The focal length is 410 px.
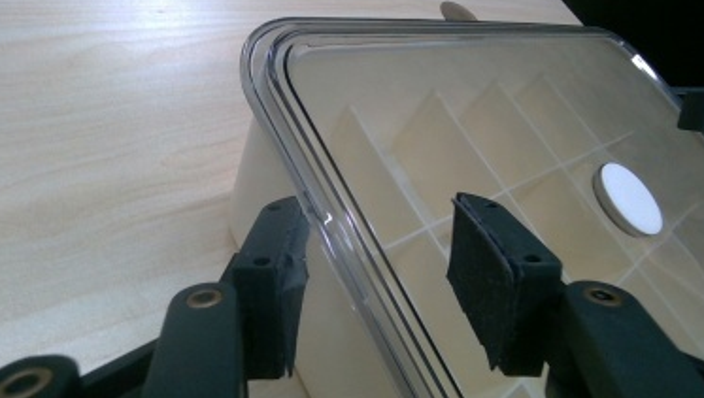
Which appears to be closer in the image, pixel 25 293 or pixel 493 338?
pixel 493 338

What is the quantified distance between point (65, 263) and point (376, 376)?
0.119 m

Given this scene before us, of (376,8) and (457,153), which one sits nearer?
(457,153)

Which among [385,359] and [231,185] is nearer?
[385,359]

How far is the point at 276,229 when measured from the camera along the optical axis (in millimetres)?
85

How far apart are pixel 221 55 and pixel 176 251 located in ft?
0.398

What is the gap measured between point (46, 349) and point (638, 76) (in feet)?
1.180

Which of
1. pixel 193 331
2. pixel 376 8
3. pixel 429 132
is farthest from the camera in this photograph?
pixel 376 8

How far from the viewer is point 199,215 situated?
177 mm

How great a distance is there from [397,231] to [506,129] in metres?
0.118

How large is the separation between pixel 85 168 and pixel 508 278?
6.60 inches

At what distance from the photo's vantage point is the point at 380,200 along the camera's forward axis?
17.8 cm

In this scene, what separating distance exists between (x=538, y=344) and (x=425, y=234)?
88 millimetres

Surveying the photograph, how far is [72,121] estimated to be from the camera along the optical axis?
0.566 feet

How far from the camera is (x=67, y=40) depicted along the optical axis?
0.191m

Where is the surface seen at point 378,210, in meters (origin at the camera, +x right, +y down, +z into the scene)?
(0.011, 0.005, 0.180)

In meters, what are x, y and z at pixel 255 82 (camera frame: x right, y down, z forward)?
(-0.025, -0.031, 0.107)

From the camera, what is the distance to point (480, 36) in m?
0.201

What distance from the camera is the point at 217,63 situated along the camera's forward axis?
0.226 meters

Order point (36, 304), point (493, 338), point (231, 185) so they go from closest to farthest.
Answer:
point (493, 338) → point (36, 304) → point (231, 185)

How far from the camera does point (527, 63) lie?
0.254 metres

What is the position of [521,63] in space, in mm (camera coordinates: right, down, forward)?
(102, -82, 249)

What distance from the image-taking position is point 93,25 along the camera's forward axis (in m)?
0.201
